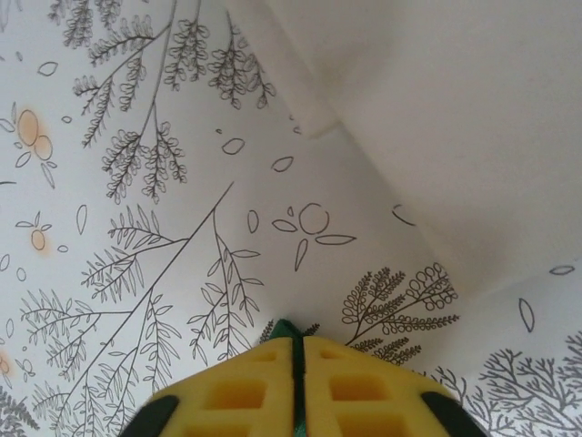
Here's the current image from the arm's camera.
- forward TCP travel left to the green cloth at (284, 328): 0.7 centimeters
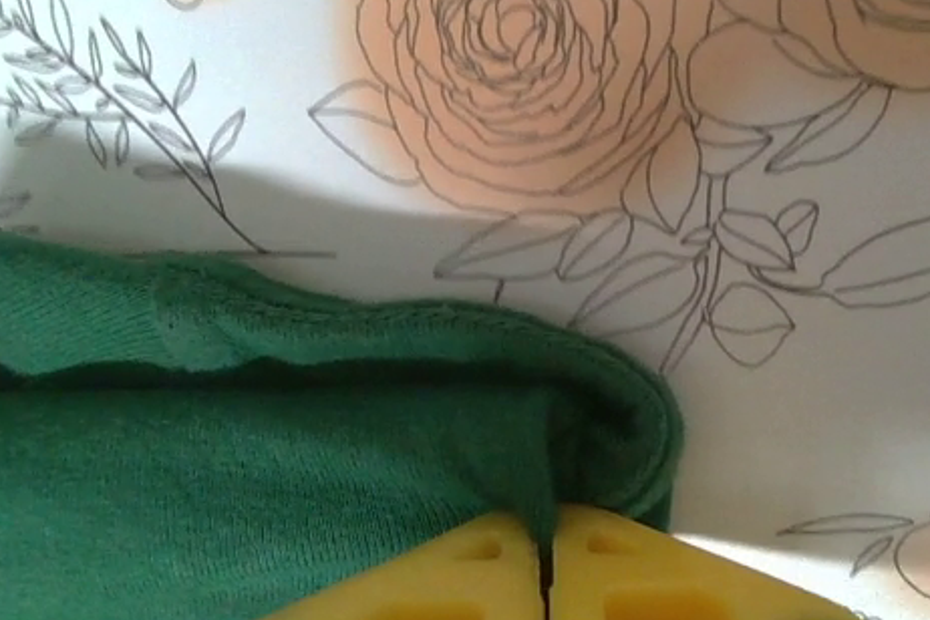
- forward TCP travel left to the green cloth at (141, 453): 1.1 centimeters
